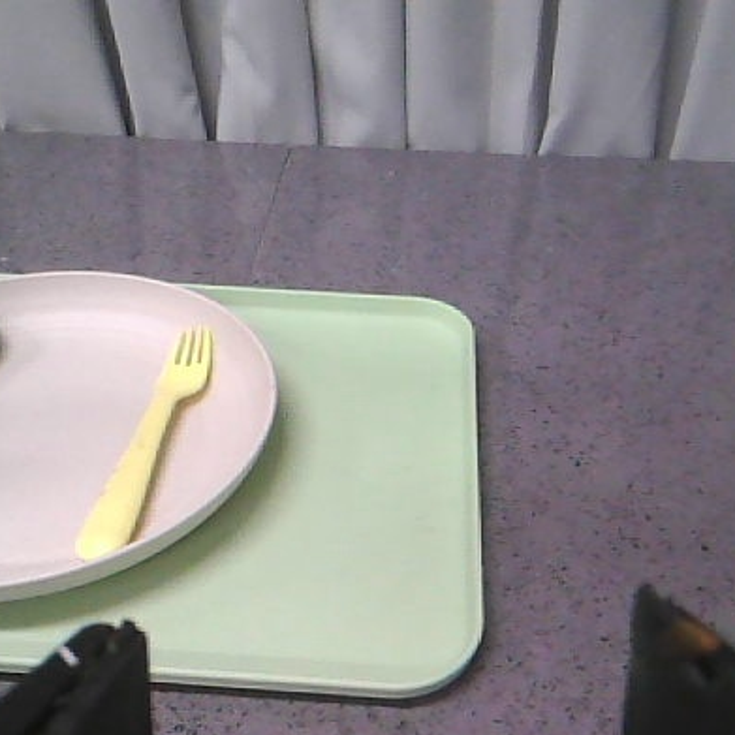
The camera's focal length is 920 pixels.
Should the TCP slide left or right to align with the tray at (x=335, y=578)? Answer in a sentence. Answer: Compared with the jaws, the tray at (x=335, y=578) is off to the left.
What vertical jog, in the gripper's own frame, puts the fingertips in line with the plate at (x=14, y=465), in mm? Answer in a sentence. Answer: The TCP, moving up or down in the end effector's frame to center on the plate at (x=14, y=465), needs to go 96 mm down.
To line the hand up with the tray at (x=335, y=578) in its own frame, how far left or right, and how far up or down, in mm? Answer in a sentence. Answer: The sideways and vertical offset from the gripper's axis to the tray at (x=335, y=578) is 17 mm left and 120 mm down.
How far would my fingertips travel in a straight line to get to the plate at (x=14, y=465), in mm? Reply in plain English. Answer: Straight-line range from the fingertips to the plate at (x=14, y=465): 356 mm.
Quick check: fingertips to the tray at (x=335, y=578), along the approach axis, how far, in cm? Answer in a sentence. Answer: For the fingertips to be even with the tray at (x=335, y=578), the arm must advance 23.7 cm.
